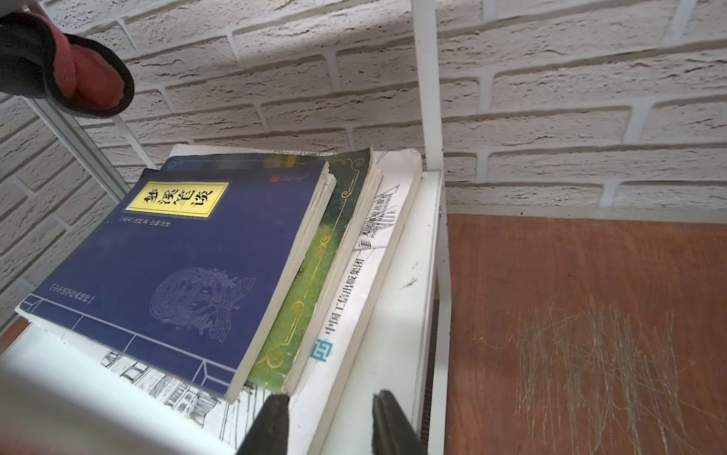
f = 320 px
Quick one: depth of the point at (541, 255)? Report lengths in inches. Approximately 15.1 inches
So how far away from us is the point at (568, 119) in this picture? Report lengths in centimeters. Approximately 37.7 centimeters
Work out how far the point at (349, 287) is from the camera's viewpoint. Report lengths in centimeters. Approximately 17.1 centimeters
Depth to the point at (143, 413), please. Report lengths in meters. Approximately 0.176 meters
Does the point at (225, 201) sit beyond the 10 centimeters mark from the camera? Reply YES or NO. YES
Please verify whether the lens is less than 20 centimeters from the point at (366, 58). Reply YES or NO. NO
